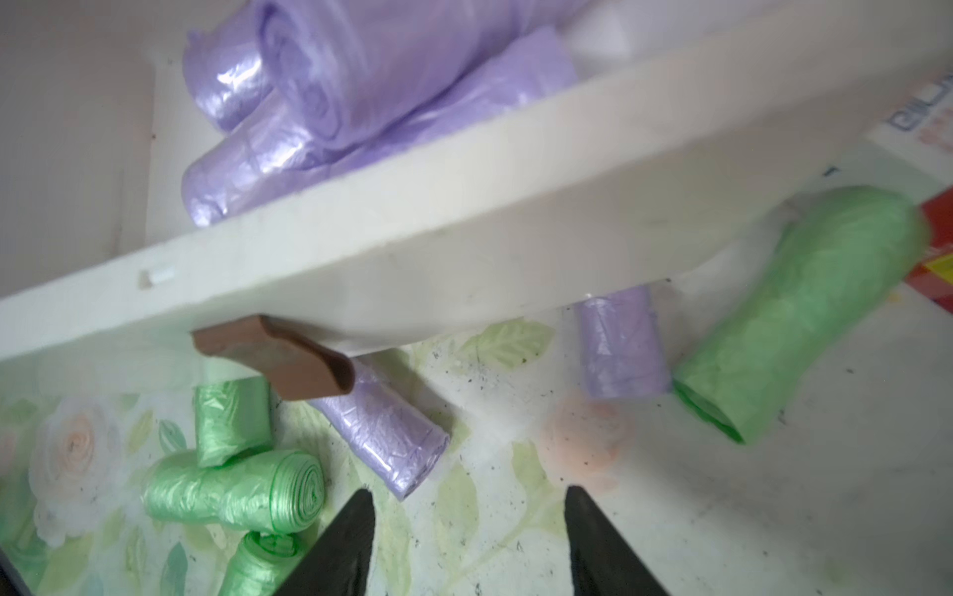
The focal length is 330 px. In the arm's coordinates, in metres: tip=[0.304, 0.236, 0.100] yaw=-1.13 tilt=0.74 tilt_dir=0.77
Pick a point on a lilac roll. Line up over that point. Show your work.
Lilac roll: at (382, 427)
Spot straight below the gripper: (518, 451)
Offset right in the picture ≈ -0.064 m
Offset up in the picture ≈ 0.012 m
Picture right, in the arm's axes = (cos(yaw), sin(yaw)) = (cos(-1.13), sin(-1.13)) = (0.427, -0.904)
Picture up, in the arm's axes = (-sin(yaw), cos(yaw)) = (0.904, 0.427)
Move = offset right * picture right + offset up * picture up = -0.064 * (0.427, -0.904) + 0.012 * (0.904, 0.427) = (-0.016, 0.063) m
Goal = tip + move = (0.304, 0.236) + (-0.016, 0.063) = (0.288, 0.299) m
Distance to move = sqrt((-0.016)^2 + 0.063^2) = 0.065 m
Already lined up (within 0.02 m)? 0.065 >= 0.02, so no
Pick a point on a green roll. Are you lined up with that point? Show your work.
Green roll: at (803, 308)
Spot straight below the gripper: (518, 451)
Offset right in the picture ≈ 0.119 m
Offset up in the picture ≈ 0.059 m
Picture right, in the arm's axes = (cos(yaw), sin(yaw)) = (cos(-1.13), sin(-1.13)) = (0.427, -0.904)
Picture up, in the arm's axes = (-sin(yaw), cos(yaw)) = (0.904, 0.427)
Move = offset right * picture right + offset up * picture up = 0.119 * (0.427, -0.904) + 0.059 * (0.904, 0.427) = (0.104, -0.082) m
Goal = tip + move = (0.304, 0.236) + (0.104, -0.082) = (0.408, 0.154) m
Distance to move = sqrt(0.104^2 + (-0.082)^2) = 0.132 m
Lined up (within 0.02 m)? 0.132 >= 0.02, so no
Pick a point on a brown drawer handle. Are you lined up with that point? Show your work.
Brown drawer handle: at (279, 356)
Spot straight below the gripper: (518, 451)
Offset right in the picture ≈ -0.038 m
Offset up in the picture ≈ 0.036 m
Picture right, in the arm's axes = (cos(yaw), sin(yaw)) = (cos(-1.13), sin(-1.13)) = (0.427, -0.904)
Picture up, in the arm's axes = (-sin(yaw), cos(yaw)) = (0.904, 0.427)
Move = offset right * picture right + offset up * picture up = -0.038 * (0.427, -0.904) + 0.036 * (0.904, 0.427) = (0.016, 0.050) m
Goal = tip + move = (0.304, 0.236) + (0.016, 0.050) = (0.320, 0.286) m
Distance to move = sqrt(0.016^2 + 0.050^2) = 0.052 m
Lined up (within 0.02 m)? 0.052 >= 0.02, so no
